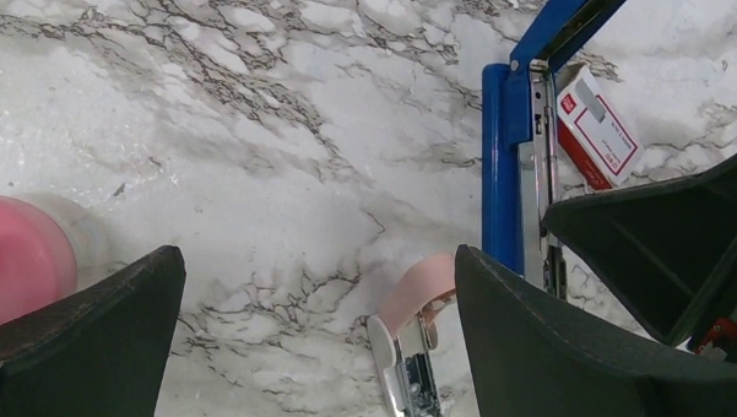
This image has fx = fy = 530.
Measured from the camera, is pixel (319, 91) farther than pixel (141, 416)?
Yes.
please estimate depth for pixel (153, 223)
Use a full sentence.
Along the camera's viewing axis, pixel (153, 223) is 231 mm out.
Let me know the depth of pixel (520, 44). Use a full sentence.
Looking through the camera, pixel (520, 44) is about 280 mm away.
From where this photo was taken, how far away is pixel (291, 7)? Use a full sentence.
The camera sees pixel (291, 7) at a depth of 259 mm.
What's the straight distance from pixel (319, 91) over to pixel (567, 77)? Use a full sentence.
The Euclidean distance from pixel (319, 91) to pixel (567, 77) measures 147 mm.
